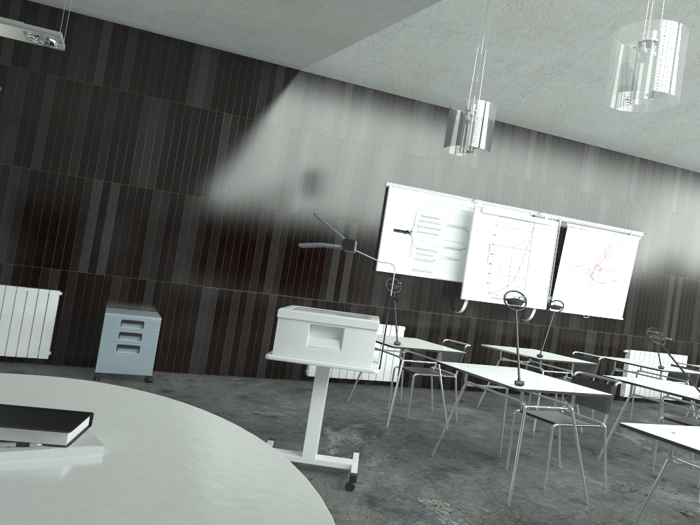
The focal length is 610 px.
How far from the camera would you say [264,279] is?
627 cm

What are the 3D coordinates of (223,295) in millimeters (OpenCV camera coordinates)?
(-1275, 335, 6130)

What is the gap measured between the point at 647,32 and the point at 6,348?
551 centimetres

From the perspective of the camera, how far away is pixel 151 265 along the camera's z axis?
5.87m

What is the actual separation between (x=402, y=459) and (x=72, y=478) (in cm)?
328

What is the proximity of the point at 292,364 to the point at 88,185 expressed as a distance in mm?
2677

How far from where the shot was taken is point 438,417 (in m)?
5.52

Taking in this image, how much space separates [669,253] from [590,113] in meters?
2.55

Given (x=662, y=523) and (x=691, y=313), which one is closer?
(x=662, y=523)

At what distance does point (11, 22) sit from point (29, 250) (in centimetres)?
307

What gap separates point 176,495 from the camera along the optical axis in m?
0.99

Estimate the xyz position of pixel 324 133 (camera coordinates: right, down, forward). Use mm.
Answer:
(-275, -1384, 6509)

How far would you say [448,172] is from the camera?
23.1ft

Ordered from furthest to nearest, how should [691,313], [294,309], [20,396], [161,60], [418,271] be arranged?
[691,313], [418,271], [161,60], [294,309], [20,396]

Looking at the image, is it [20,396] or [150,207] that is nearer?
[20,396]

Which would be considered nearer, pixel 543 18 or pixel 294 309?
pixel 294 309

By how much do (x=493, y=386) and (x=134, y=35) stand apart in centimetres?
464

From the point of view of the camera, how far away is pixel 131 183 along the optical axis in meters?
5.80

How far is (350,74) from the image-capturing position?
6480mm

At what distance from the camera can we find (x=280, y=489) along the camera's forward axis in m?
1.08

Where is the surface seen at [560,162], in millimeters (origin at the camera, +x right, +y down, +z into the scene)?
(2656, -1261, 7634)

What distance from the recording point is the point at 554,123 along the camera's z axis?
288 inches

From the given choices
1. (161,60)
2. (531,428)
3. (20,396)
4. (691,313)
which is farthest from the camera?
(691,313)
